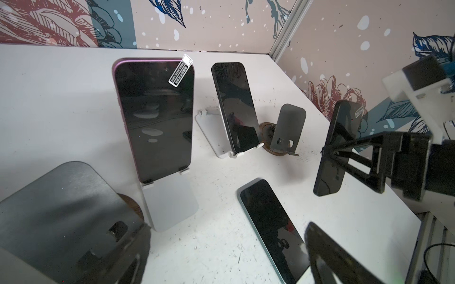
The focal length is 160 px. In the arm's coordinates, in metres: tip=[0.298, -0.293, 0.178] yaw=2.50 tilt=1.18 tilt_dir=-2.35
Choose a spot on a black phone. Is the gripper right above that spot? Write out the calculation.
Black phone: pixel (234, 105)
Spot straight below the gripper: (184, 258)
Offset right in the image ≈ 0.040 m
Offset up in the image ≈ 0.197 m
Image right, in the arm's axes = (cos(yaw), sin(yaw)) = (cos(2.50), sin(2.50)) = (-0.801, 0.598)
Image up, in the arm's axes = (-sin(yaw), cos(yaw)) = (-0.598, -0.801)
Move = offset right × image right + offset up × image up = 0.040 × (-0.801, 0.598) + 0.197 × (-0.598, -0.801) = (-0.150, -0.134) m
Goal = tip + move = (0.298, -0.293) + (-0.150, -0.134) = (0.148, -0.427) m
Length of the move = √((-0.150)² + (-0.134)²) = 0.201 m
Lined up (within 0.02 m)? 0.201 ≥ 0.02, so no
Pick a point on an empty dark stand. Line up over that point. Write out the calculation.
Empty dark stand: pixel (61, 216)
Spot straight below the gripper: (184, 258)
Offset right in the image ≈ -0.117 m
Offset up in the image ≈ 0.018 m
Image right, in the arm's axes = (cos(yaw), sin(yaw)) = (cos(2.50), sin(2.50)) = (-0.801, 0.598)
Image up, in the arm's axes = (-sin(yaw), cos(yaw)) = (-0.598, -0.801)
Move = offset right × image right + offset up × image up = -0.117 × (-0.801, 0.598) + 0.018 × (-0.598, -0.801) = (0.083, -0.084) m
Goal = tip + move = (0.298, -0.293) + (0.083, -0.084) = (0.381, -0.377) m
Length of the move = √(0.083² + (-0.084)²) = 0.118 m
Lined up before the move (within 0.02 m)? 0.118 ≥ 0.02, so no
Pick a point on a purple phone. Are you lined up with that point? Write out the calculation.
Purple phone: pixel (155, 117)
Spot straight below the gripper: (184, 258)
Offset right in the image ≈ -0.065 m
Offset up in the image ≈ 0.102 m
Image right, in the arm's axes = (cos(yaw), sin(yaw)) = (cos(2.50), sin(2.50)) = (-0.801, 0.598)
Image up, in the arm's axes = (-sin(yaw), cos(yaw)) = (-0.598, -0.801)
Move = offset right × image right + offset up × image up = -0.065 × (-0.801, 0.598) + 0.102 × (-0.598, -0.801) = (-0.009, -0.121) m
Goal = tip + move = (0.298, -0.293) + (-0.009, -0.121) = (0.289, -0.414) m
Length of the move = √((-0.009)² + (-0.121)²) = 0.121 m
Lined up (within 0.02 m)? 0.121 ≥ 0.02, so no
